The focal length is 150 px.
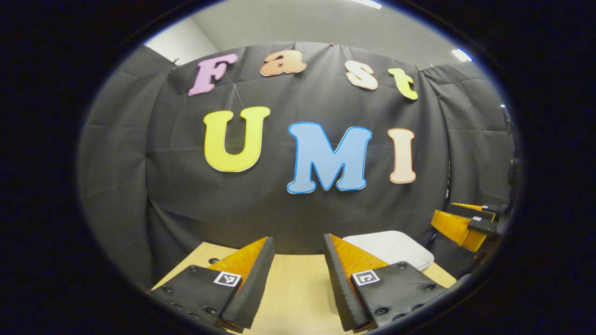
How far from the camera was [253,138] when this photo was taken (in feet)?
1.874

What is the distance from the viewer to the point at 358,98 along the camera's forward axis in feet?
1.750

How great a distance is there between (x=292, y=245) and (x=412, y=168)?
0.693 m

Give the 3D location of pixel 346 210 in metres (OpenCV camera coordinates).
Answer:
(0.189, 0.182, 0.556)

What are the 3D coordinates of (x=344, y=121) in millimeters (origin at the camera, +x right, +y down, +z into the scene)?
(186, -225, 559)

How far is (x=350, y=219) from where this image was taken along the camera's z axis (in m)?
0.552

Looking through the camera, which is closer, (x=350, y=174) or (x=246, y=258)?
(x=246, y=258)

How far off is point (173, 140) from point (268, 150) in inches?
21.80

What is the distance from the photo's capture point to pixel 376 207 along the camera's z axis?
21.32 inches

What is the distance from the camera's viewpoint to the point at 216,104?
1.841ft

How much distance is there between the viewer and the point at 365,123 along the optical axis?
0.552m

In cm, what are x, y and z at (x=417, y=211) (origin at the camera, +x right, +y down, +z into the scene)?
(60.3, 24.2, 54.9)

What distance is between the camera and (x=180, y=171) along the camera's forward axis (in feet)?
1.925

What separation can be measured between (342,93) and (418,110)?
15.94 inches

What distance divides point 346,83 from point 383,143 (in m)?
0.342

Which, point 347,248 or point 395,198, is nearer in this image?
point 347,248

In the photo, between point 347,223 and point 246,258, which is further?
point 347,223

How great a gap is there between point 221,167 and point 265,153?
0.668 ft

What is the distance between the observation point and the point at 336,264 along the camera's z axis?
0.085 m

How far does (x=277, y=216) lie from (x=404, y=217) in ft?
1.976

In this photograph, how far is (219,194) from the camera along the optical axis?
594mm
